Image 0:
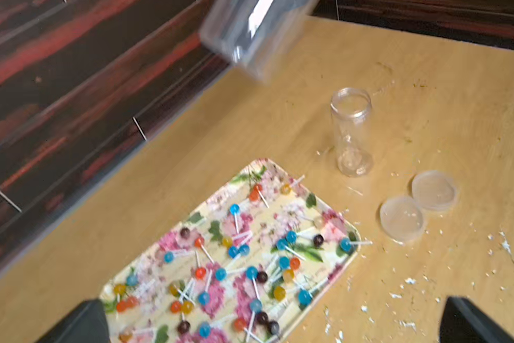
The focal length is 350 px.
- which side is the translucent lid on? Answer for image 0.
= right
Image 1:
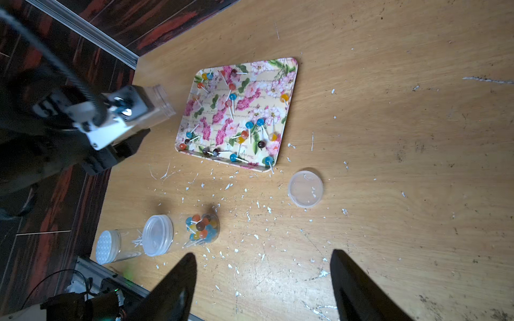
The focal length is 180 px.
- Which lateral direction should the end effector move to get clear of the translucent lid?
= right
